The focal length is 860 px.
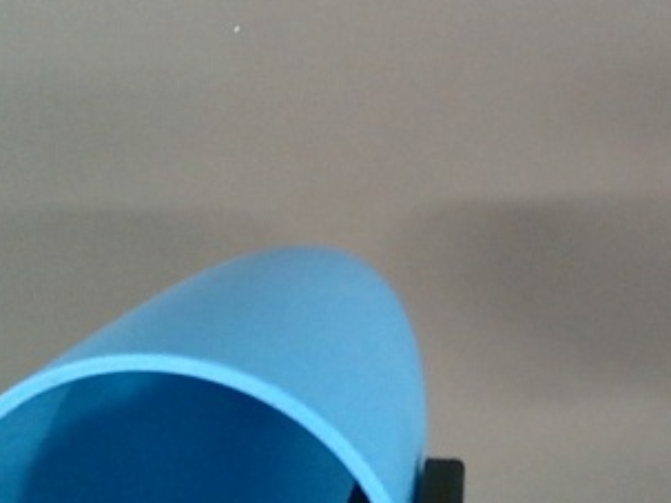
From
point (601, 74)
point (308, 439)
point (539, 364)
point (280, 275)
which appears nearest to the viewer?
point (280, 275)

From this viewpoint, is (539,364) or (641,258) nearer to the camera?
(641,258)

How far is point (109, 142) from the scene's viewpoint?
1.113 ft

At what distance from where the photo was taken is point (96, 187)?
347mm

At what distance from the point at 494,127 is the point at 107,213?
15.5cm

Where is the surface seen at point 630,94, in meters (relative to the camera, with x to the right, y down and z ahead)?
(0.106, -0.057, 0.297)

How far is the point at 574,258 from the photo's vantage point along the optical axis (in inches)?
12.76

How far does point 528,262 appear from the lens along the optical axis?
0.328 m

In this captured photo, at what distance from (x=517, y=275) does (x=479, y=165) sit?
0.156ft

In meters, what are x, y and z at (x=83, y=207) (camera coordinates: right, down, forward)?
(-0.096, -0.018, 0.351)

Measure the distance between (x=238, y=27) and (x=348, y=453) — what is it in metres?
0.212

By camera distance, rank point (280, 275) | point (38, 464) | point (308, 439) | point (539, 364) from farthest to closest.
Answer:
point (539, 364), point (308, 439), point (280, 275), point (38, 464)

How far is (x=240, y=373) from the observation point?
14.0 cm

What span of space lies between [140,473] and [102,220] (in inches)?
6.47

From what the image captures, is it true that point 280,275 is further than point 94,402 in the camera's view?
Yes

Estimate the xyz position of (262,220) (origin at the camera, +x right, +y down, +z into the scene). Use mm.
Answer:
(-27, -12, 340)

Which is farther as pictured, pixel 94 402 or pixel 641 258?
pixel 641 258

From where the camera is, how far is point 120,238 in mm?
354

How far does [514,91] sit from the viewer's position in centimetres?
30.4

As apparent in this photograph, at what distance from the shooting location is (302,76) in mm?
316

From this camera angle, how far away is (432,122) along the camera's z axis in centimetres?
31.4

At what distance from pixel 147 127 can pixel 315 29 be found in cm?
7.5

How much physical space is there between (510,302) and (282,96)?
0.389 ft
